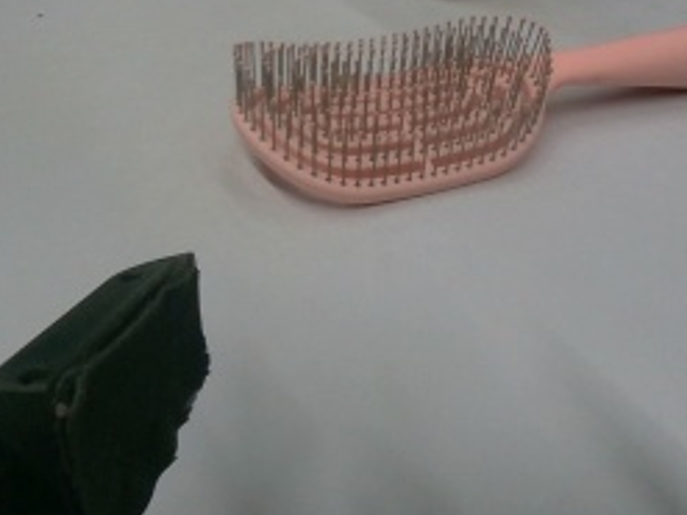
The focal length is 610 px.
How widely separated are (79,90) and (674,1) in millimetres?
342

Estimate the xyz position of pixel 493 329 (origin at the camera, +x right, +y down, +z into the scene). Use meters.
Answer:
(0.043, 0.021, 0.171)

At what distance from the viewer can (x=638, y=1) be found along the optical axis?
1.160ft

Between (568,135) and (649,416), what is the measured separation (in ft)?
0.431

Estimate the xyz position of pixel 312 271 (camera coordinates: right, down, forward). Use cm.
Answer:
(-0.9, 0.4, 18.5)

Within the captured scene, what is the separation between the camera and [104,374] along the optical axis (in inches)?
2.69

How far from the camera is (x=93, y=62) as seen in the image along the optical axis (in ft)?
0.869

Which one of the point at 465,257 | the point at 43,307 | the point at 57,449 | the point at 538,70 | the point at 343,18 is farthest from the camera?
the point at 343,18

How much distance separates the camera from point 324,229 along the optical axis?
197mm

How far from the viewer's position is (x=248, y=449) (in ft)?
0.471

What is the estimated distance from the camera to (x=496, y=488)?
0.138 meters

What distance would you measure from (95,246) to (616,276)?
0.162m

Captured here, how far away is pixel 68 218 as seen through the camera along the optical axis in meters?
0.197

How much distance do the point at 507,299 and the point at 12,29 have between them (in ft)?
0.821

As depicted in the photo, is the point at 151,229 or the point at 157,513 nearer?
the point at 157,513

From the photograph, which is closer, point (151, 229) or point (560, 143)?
point (151, 229)

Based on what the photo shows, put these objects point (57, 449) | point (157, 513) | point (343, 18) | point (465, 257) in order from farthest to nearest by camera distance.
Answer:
point (343, 18)
point (465, 257)
point (157, 513)
point (57, 449)

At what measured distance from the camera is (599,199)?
21.6 centimetres

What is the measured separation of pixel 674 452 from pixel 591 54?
0.170 meters

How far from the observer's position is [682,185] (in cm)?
22.3

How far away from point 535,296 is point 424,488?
0.235 feet

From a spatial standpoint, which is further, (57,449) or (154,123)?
(154,123)

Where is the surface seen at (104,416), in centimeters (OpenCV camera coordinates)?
(-2.6, 1.7, 6.8)
